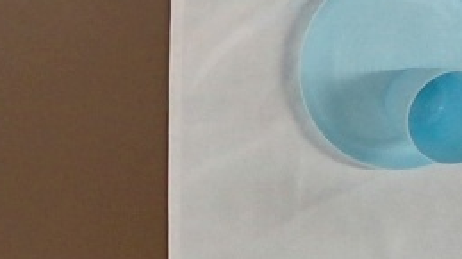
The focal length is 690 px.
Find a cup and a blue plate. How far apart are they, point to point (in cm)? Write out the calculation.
Cup: at (455, 113), depth ≈ 56.4 cm
Blue plate: at (370, 54), depth ≈ 61.3 cm
Gap in the image plane ≈ 7.7 cm
Depth gap = 61.3 − 56.4 = 4.9 cm
Straight-line distance = √(gap in the image plane² + depth gap²) = √(7.7² + 4.9²) = 9.1 cm
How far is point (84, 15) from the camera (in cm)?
61.4
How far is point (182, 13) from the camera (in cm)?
61.2
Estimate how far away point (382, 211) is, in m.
0.65
